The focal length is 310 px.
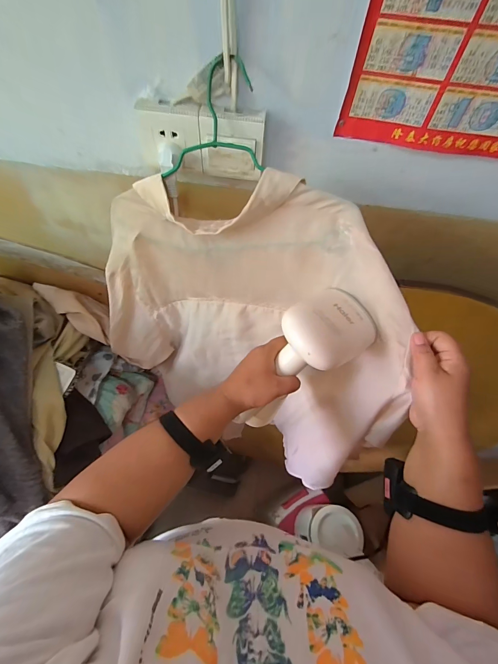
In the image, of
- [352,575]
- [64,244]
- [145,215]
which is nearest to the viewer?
[352,575]

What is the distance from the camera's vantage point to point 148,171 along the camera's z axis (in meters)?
0.516

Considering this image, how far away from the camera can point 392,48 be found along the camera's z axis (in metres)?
0.348

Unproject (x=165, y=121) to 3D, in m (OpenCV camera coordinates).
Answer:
(-0.113, -0.284, 0.424)

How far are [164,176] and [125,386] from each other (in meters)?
0.573

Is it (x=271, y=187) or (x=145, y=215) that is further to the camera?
(x=145, y=215)

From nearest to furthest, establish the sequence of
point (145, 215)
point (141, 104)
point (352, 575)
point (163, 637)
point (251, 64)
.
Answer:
point (163, 637)
point (352, 575)
point (251, 64)
point (141, 104)
point (145, 215)

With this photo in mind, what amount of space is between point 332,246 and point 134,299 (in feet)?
1.295

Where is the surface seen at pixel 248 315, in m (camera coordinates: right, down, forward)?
(0.000, -0.030, 0.565)

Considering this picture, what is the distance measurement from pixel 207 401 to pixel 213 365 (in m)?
0.306

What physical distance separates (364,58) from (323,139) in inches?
3.70

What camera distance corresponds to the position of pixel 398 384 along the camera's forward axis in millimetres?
407

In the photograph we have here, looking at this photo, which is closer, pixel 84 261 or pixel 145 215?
pixel 145 215

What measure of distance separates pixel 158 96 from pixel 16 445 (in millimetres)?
607

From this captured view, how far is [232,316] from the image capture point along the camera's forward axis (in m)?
0.583

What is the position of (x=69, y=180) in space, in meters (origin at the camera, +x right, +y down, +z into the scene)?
(-0.318, -0.268, 0.559)

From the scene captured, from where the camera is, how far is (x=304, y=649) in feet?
0.781

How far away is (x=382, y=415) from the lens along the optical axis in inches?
18.59

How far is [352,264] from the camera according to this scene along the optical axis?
42.0 centimetres

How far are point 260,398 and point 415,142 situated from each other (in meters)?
0.397

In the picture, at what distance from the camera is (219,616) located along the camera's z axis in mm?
253

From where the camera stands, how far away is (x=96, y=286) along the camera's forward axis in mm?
719

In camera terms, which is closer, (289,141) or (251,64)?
(251,64)
